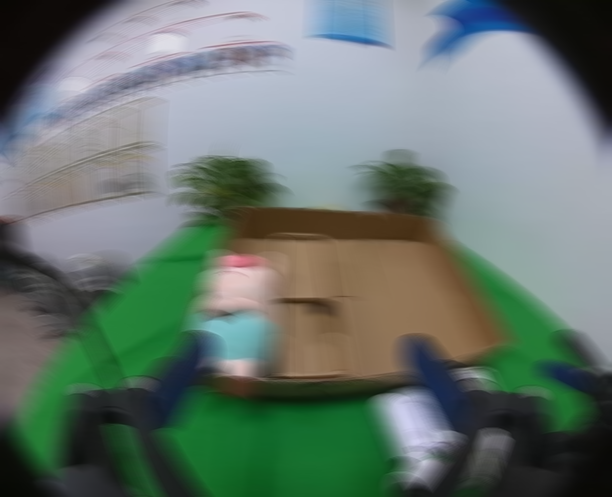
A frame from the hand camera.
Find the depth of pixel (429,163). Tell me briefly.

110.5 cm from the camera.

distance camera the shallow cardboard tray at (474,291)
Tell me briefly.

Roughly 34.6 cm from the viewpoint.

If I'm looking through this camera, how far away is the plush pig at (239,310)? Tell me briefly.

Roughly 25.0 cm.

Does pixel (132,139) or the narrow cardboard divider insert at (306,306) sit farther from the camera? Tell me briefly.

Farther: pixel (132,139)

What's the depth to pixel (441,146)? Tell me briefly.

95.9 cm, roughly.

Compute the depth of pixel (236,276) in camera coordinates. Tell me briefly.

Somewhere near 28.3 cm.

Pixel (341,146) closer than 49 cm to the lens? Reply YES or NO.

NO.

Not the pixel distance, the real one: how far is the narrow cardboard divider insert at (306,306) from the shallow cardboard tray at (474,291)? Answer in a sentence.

They're about 30.7 cm apart.

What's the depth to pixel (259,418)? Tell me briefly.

Around 23.6 cm.

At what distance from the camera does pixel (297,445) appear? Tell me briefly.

Estimated at 20.6 cm.

